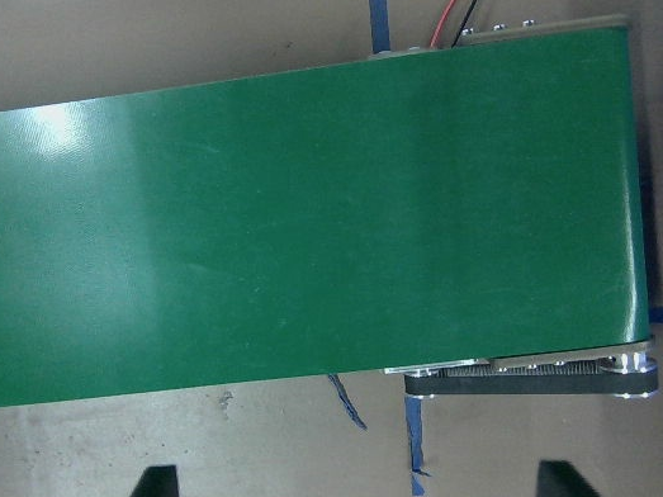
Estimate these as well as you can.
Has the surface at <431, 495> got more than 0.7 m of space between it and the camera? No
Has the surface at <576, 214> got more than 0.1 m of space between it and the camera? Yes
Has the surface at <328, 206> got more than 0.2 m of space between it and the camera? Yes
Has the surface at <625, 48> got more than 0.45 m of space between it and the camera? No
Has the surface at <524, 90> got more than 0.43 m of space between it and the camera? No
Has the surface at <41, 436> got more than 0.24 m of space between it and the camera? Yes
